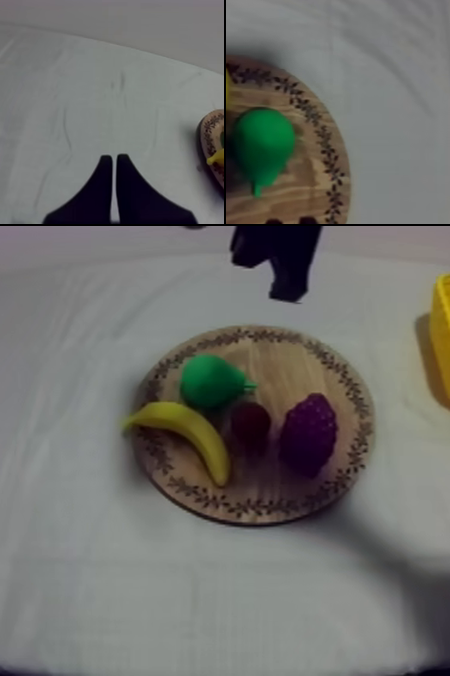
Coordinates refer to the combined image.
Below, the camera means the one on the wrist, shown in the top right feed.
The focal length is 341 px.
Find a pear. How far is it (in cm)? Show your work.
Pixel: (263, 144)
Opposite edges: (248, 111), (280, 173)
Size in the image = √((280 - 248)² + (173 - 111)²) = 70 px
Actual size ≈ 7.2 cm
Distance from the camera = focal length · actual size / size in the image = 341 · 7.2 / 70 = 35.1 cm
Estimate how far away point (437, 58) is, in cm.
48.3
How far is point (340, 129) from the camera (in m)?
0.420
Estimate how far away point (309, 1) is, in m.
0.397
